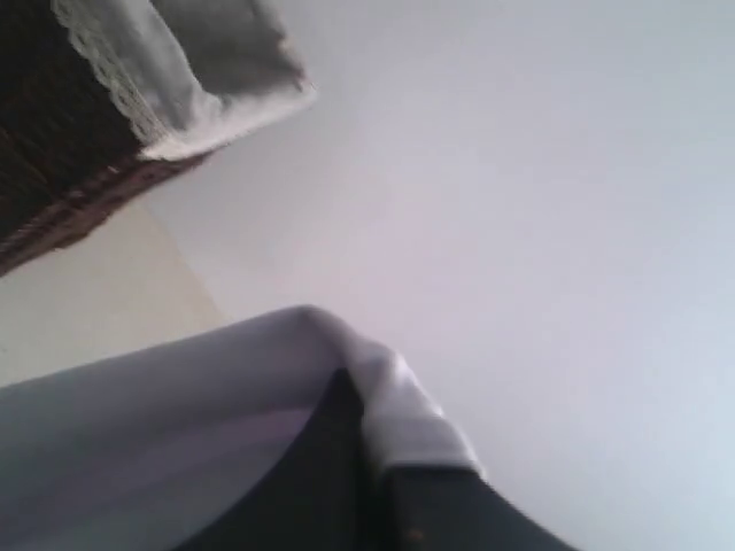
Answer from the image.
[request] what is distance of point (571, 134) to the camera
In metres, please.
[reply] ~0.651 m
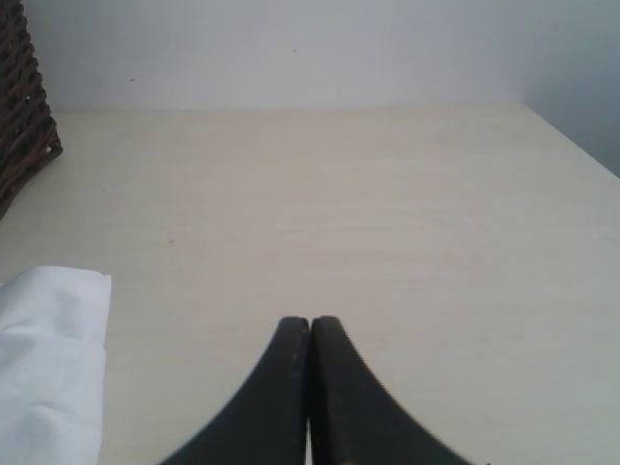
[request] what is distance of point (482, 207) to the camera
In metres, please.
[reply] ~0.516 m
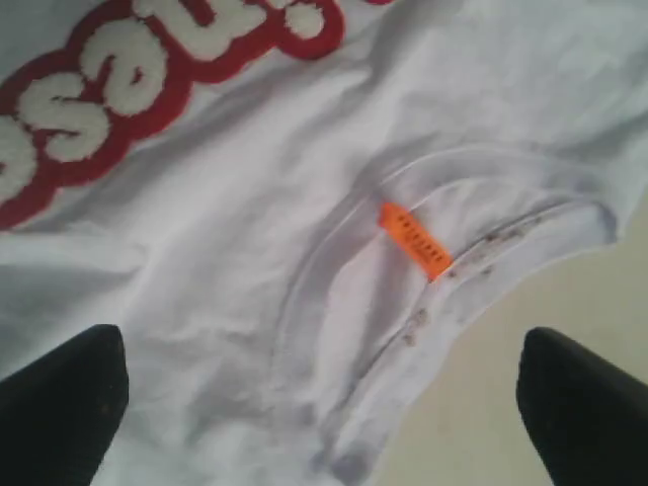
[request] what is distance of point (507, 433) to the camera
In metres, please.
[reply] ~0.234 m
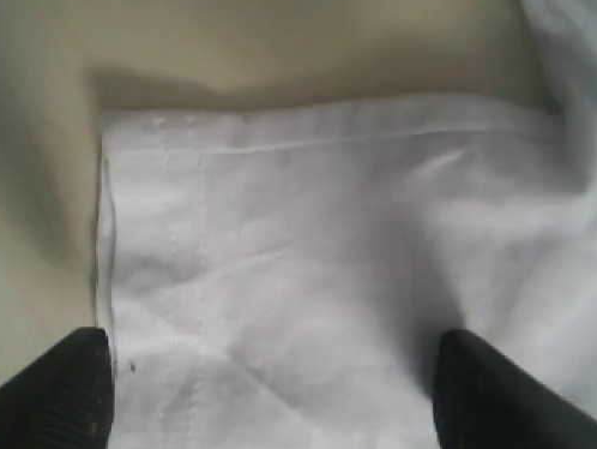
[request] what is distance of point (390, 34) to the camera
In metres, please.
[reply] ~0.122 m
